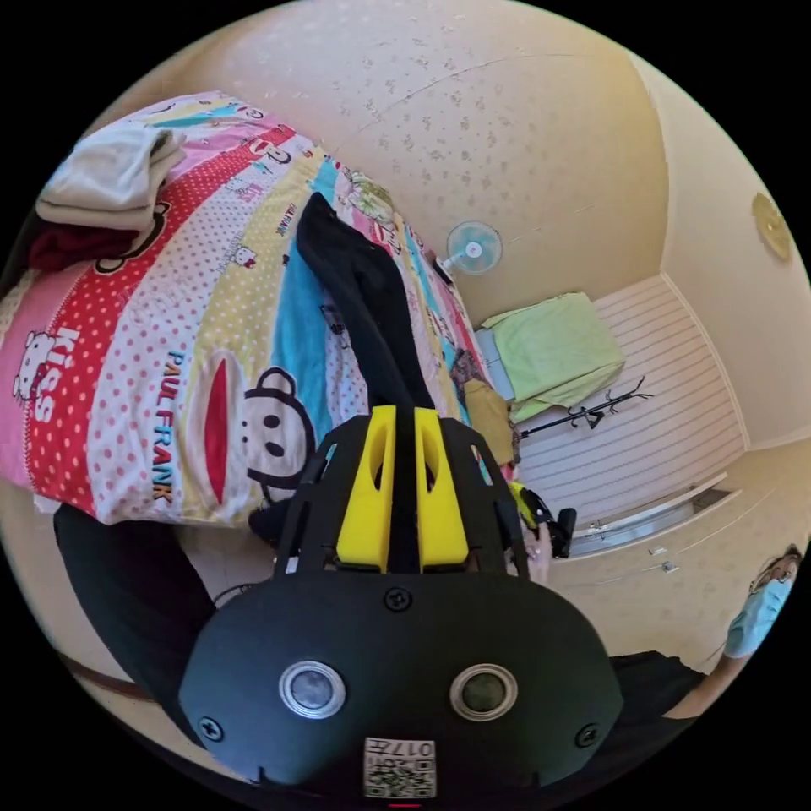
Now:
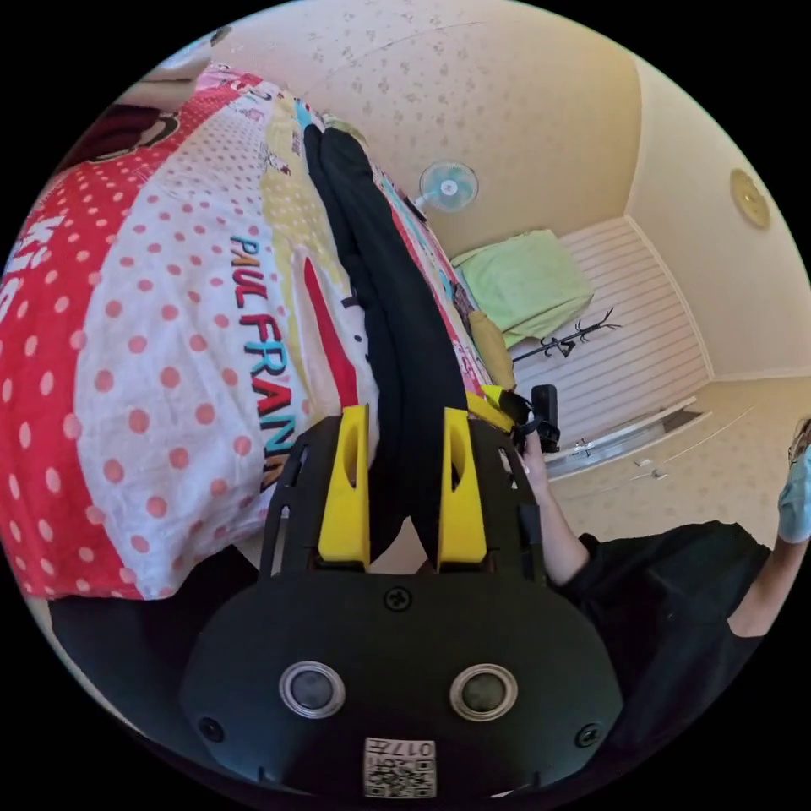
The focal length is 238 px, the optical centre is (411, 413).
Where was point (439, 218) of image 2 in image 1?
[467, 280]
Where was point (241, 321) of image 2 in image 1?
[156, 413]
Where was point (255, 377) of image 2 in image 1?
[155, 445]
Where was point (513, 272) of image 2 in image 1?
[543, 337]
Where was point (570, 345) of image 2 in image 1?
[599, 415]
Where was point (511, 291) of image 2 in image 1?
[539, 356]
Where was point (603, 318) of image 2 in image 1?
[635, 387]
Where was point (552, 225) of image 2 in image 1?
[586, 288]
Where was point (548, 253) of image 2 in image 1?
[581, 318]
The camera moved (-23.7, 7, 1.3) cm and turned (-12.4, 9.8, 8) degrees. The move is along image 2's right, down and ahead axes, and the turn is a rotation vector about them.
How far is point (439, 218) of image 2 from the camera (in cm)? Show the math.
In image 1: (467, 280)
Lens distortion: too large to triangulate
Depth by eye: about 179.4 cm
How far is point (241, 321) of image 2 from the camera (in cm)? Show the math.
In image 1: (156, 413)
Lens distortion: too large to triangulate
Depth by eye: about 12.2 cm
